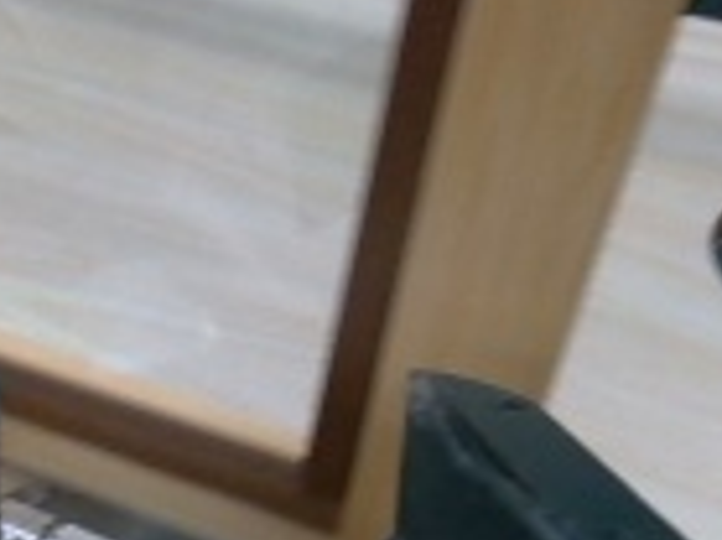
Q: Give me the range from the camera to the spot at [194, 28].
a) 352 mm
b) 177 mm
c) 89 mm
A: a
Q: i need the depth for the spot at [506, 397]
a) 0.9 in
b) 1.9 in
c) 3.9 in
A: c
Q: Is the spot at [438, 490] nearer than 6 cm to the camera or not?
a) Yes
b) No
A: b
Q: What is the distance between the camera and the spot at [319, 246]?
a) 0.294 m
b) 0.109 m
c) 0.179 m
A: a
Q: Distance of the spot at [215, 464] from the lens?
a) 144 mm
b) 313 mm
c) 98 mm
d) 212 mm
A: a
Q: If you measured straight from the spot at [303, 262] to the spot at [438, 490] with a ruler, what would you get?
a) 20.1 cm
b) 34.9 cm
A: a
